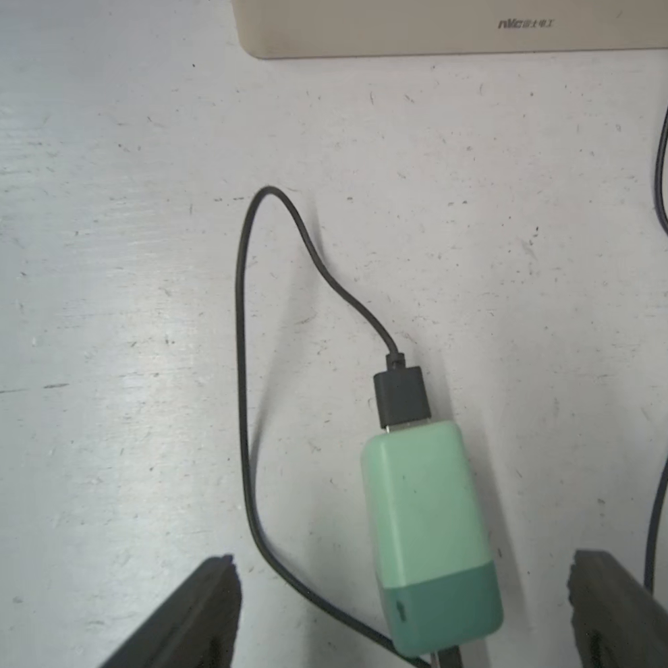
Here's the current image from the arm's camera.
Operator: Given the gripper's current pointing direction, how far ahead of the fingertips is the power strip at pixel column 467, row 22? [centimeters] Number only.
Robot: 15.4
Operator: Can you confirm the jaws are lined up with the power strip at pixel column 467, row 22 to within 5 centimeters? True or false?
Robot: False
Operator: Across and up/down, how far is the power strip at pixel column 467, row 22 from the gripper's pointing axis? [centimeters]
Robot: right 3.2 / up 10.4
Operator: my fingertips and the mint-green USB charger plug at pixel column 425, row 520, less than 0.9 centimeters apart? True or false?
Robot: False
